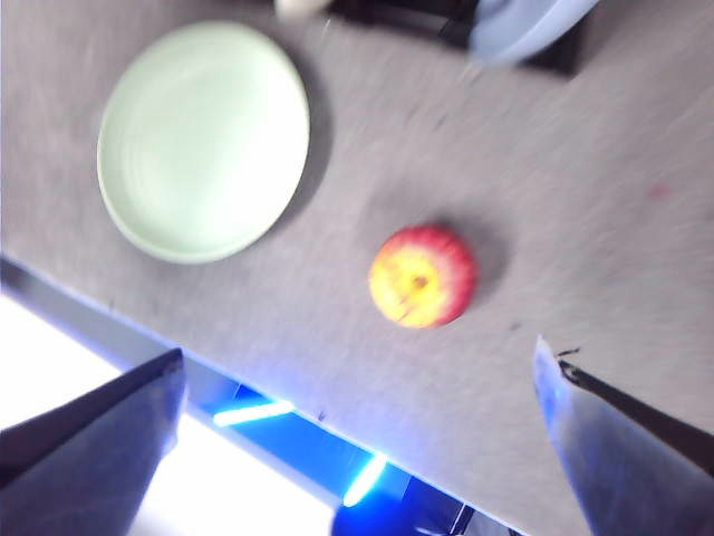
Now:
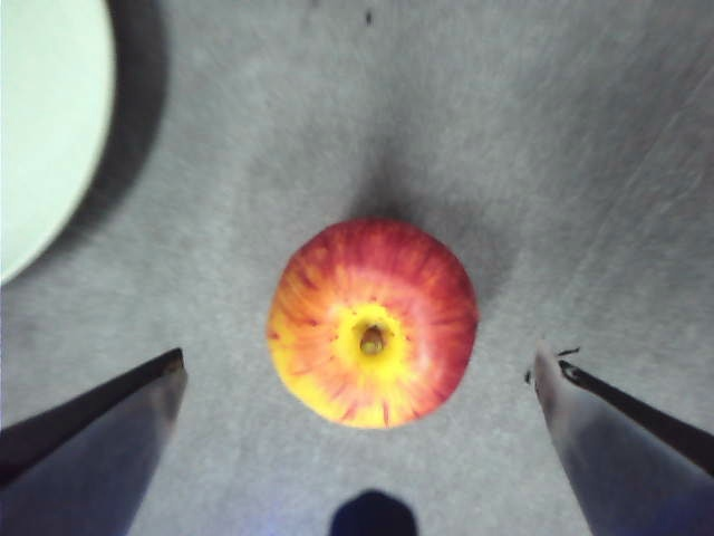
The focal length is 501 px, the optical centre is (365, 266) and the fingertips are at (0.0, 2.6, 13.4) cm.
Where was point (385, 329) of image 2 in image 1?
[426, 276]
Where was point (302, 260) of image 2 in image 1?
[389, 241]
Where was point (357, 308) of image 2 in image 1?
[412, 263]
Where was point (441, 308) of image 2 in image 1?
[454, 267]
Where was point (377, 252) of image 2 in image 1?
[425, 237]
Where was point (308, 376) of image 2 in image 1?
[385, 295]
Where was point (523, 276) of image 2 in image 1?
[517, 269]
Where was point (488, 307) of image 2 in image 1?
[495, 284]
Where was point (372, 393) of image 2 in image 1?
[415, 308]
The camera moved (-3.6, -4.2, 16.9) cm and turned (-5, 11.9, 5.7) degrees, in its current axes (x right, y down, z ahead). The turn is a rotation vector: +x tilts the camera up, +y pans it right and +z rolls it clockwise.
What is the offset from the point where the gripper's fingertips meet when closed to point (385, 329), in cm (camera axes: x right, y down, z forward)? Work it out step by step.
Match in image 1: (426, 276)
Lens distortion: small
Without the rotation = (426, 276) rotated by (5, -11.9, -5.7) degrees = (320, 231)
Shift in y = 231 − 329 = -98 px
Pixels from centre = 231 − 266 = -35 px
Depth = (focal length × move down − pixels from centre × move ahead) / shift = (501 × (-4.2) − (-35) × 16.9) / (-98) = (-2104.2 − (-591.5)) / (-98) = -1512.7 / (-98) = 15.4 cm
Right of the camera = (x − centre x) × depth / focal length = (385 − 365) × 15.4 / 501 = 0.6 cm
Down from the camera = (y − centre y) × depth / focal length = (329 − 266) × 15.4 / 501 = 1.9 cm
From the fingertips = (right, down, depth) − fingertips = (0.6, 1.9, 15.4) − (0.0, 2.6, 13.4) = (0.6, -0.7, 2.0) cm
Between the fingers? no
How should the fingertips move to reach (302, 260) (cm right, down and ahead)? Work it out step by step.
Match in image 1: (389, 241)
Lens distortion: small
Without the rotation = (389, 241) rotated by (5, -11.9, -5.7) degrees = (279, 199)
Shift in y = 199 − 260 = -61 px
Pixels from centre = 199 − 266 = -67 px
Depth = (focal length × move down − pixels from centre × move ahead) / shift = (501 × (-4.2) − (-67) × 16.9) / (-61) = (-2104.2 − (-1132.3)) / (-61) = -971.9 / (-61) = 15.9 cm
Right of the camera = (x − centre x) × depth / focal length = (302 − 365) × 15.9 / 501 = -2.0 cm
Down from the camera = (y − centre y) × depth / focal length = (260 − 266) × 15.9 / 501 = -0.2 cm
From the fingertips = (right, down, depth) − fingertips = (-2.0, -0.2, 15.9) − (0.0, 2.6, 13.4) = (-2.0, -2.8, 2.5) cm
Between the fingers? no
